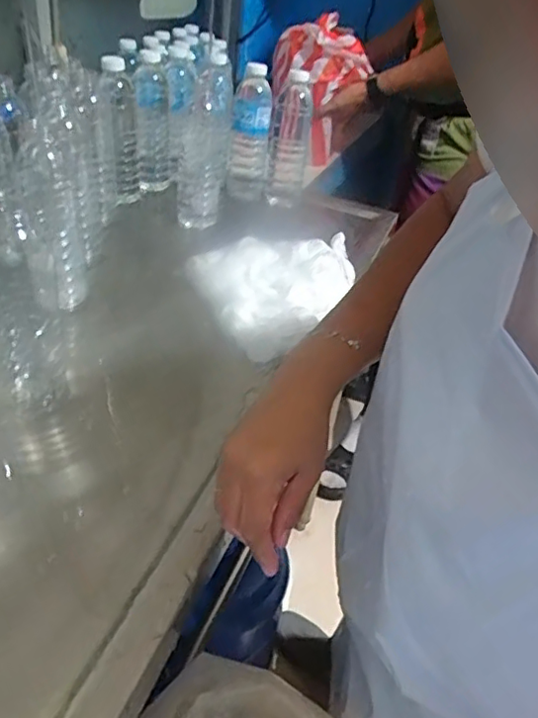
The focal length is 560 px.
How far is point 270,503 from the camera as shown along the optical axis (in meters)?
0.38

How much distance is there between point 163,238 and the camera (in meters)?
0.87

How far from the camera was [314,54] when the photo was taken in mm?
1118

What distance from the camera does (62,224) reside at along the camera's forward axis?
67.4 cm

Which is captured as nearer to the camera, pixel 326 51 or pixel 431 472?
pixel 431 472

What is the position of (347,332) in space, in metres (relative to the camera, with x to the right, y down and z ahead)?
(0.059, -0.020, 0.423)

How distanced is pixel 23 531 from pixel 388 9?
166.3 centimetres

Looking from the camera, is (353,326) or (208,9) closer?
(353,326)

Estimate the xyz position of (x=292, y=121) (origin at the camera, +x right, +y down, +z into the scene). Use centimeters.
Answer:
(3.6, -36.8, 87.0)

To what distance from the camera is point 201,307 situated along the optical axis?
691 millimetres

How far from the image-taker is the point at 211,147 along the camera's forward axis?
87.2 cm

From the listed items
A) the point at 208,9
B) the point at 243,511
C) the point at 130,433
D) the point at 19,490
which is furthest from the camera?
the point at 208,9

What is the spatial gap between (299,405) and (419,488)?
0.426 ft

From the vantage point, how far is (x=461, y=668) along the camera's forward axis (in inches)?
10.44

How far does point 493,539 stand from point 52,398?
0.45m

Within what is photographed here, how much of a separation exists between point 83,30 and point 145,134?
1.005 feet

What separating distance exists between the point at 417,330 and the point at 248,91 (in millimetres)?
667

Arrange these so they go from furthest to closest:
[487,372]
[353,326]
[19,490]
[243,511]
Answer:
[19,490], [353,326], [243,511], [487,372]

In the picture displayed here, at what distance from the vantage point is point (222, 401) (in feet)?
1.91

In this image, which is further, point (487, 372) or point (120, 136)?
point (120, 136)

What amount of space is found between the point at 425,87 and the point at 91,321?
91.0 cm

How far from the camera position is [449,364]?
288mm

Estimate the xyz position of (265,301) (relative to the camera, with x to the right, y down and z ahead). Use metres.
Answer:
(-0.004, -0.069, 0.675)
